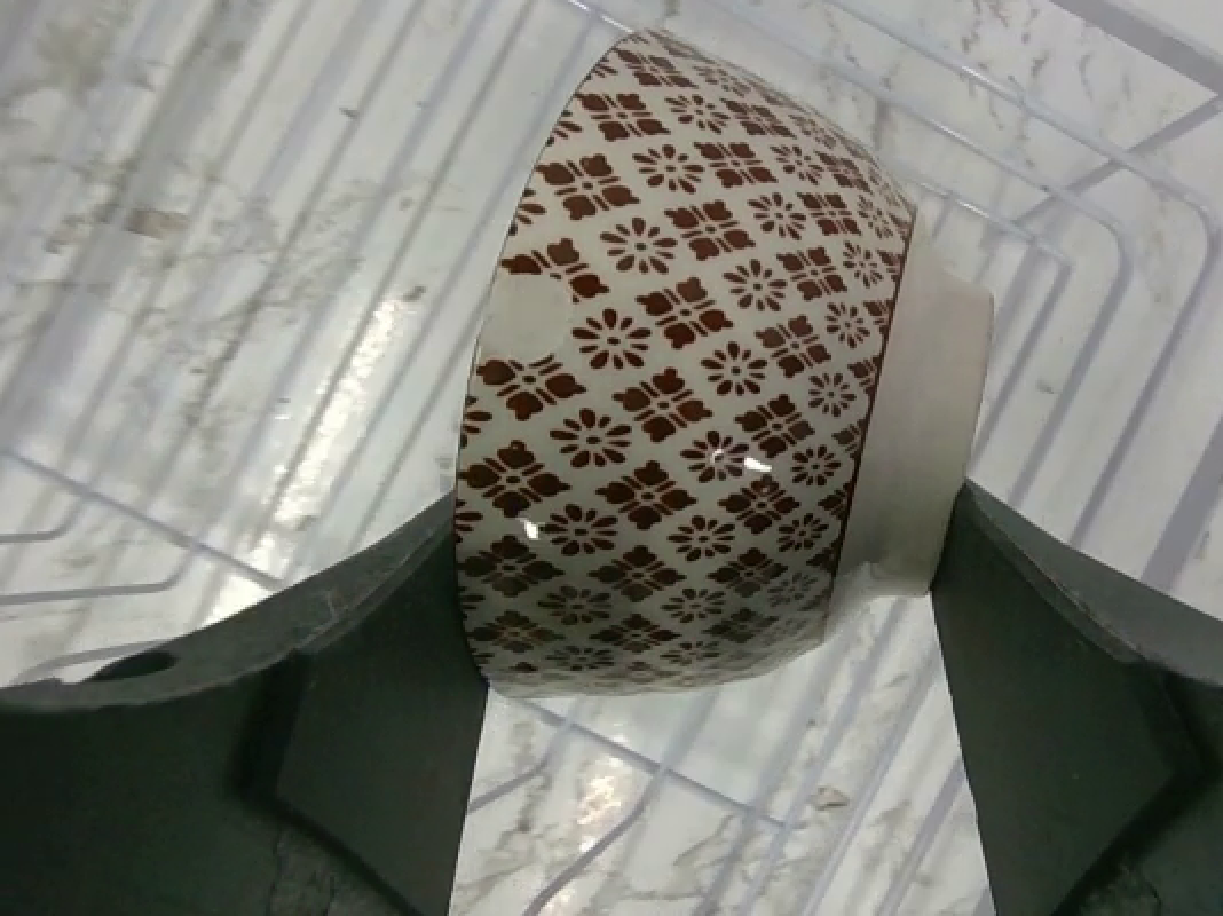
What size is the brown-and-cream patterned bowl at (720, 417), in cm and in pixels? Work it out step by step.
Actual size ~ 8.6 cm
Opposite edges: (655, 687), (792, 100)
Size in pixels = sqrt((792 - 655)**2 + (687 - 100)**2) = 603 px
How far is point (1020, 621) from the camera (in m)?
0.102
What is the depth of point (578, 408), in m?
0.106
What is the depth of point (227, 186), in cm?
27.3
